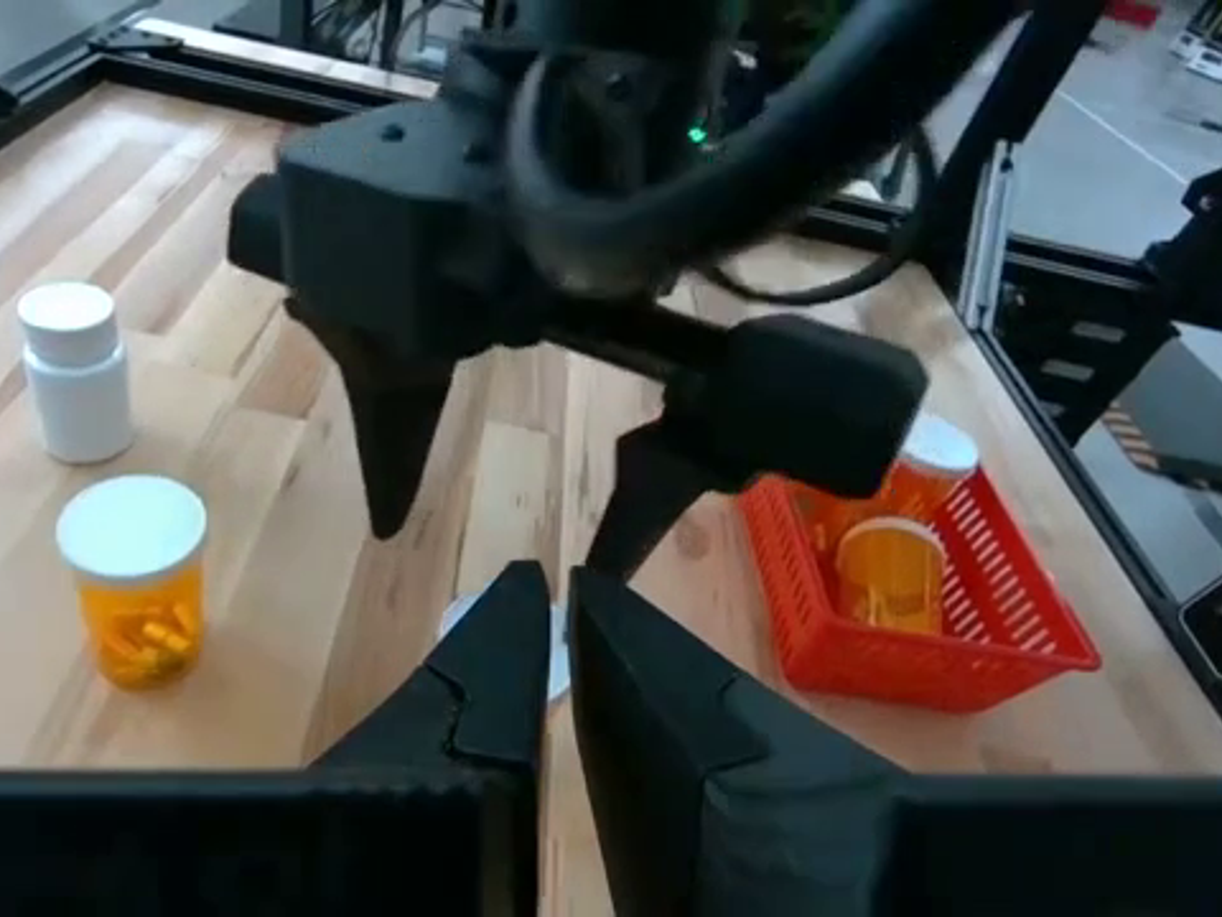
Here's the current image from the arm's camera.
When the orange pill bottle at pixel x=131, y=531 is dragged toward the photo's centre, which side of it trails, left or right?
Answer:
Left.
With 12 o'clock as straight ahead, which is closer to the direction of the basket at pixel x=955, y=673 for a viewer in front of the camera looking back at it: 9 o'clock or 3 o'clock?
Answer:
9 o'clock.
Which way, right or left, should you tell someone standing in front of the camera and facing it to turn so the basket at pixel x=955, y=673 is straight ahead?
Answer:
Left.
